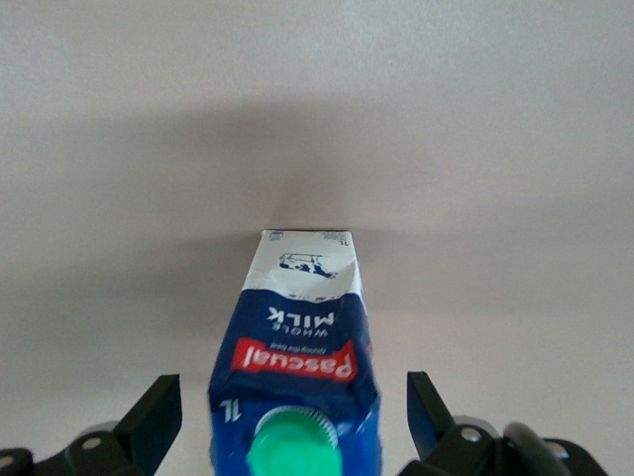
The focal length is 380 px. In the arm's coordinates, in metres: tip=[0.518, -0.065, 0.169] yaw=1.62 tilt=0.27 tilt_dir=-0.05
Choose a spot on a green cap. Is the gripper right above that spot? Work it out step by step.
Green cap: at (295, 438)
Going straight down, the gripper lands at: (295, 367)
Gap right in the image: about 0.001 m
Gap up in the image: about -0.014 m
Image right, in the arm's axes = (cos(yaw), sin(yaw)) = (cos(1.62), sin(1.62)) = (-0.049, 0.999)
Image up, in the arm's axes = (-sin(yaw), cos(yaw)) = (-0.999, -0.049)
Move = gap right * image right + gap up * image up = 0.001 * (-0.049, 0.999) + (-0.014) * (-0.999, -0.049) = (0.014, 0.002) m
Goal = tip + move = (0.518, -0.065) + (0.014, 0.002) = (0.532, -0.063) m
Distance to move = sqrt(0.014^2 + 0.002^2) = 0.014 m
Lined up (within 0.02 m)? 0.014 < 0.02, so yes
